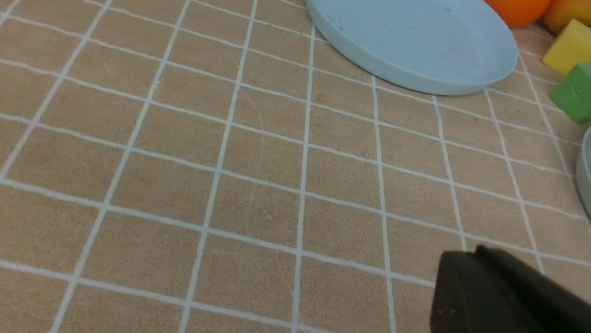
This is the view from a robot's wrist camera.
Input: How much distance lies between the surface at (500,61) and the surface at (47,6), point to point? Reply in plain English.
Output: The direct distance between the surface at (500,61) and the surface at (47,6) works out to 34.5 centimetres.
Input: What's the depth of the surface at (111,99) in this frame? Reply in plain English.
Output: The depth of the surface at (111,99) is 29.2 centimetres.
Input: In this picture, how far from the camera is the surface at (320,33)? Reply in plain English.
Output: Relative to the camera, the surface at (320,33) sits at a depth of 40.9 centimetres.
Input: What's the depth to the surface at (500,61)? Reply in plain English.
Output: The surface at (500,61) lies at roughly 44.1 centimetres from the camera.
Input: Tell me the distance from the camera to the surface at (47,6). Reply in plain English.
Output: The estimated depth of the surface at (47,6) from the camera is 32.8 centimetres.
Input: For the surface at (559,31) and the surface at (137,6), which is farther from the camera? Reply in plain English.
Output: Comparing the surface at (137,6) and the surface at (559,31), the more distant object is the surface at (559,31).
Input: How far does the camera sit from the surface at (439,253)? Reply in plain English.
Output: From the viewpoint of this photo, the surface at (439,253) is 29.4 centimetres away.
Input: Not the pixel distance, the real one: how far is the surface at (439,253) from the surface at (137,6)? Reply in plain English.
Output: Measured point to point, the surface at (439,253) and the surface at (137,6) are 25.4 centimetres apart.
